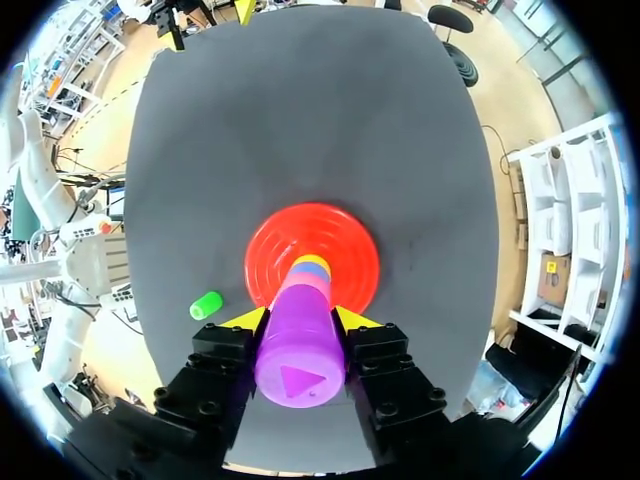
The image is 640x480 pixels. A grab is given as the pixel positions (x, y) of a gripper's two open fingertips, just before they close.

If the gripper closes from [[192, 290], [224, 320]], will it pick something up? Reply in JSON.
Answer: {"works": true}

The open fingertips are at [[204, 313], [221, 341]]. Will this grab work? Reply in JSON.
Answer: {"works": false, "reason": "finger_hits_object"}

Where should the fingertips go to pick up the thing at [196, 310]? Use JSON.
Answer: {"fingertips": [[199, 290], [218, 318]]}

